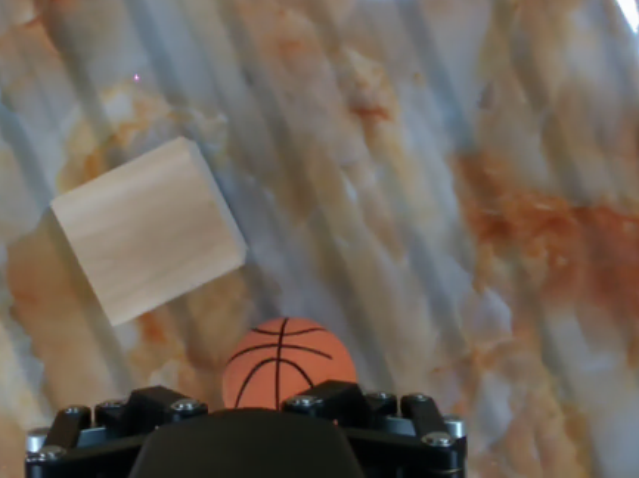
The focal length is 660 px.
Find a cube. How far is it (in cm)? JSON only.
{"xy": [149, 227], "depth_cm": 27.1}
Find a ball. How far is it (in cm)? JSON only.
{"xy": [287, 363], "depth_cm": 27.9}
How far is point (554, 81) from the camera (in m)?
0.322
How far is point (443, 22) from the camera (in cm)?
32.2
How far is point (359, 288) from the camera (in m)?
0.333
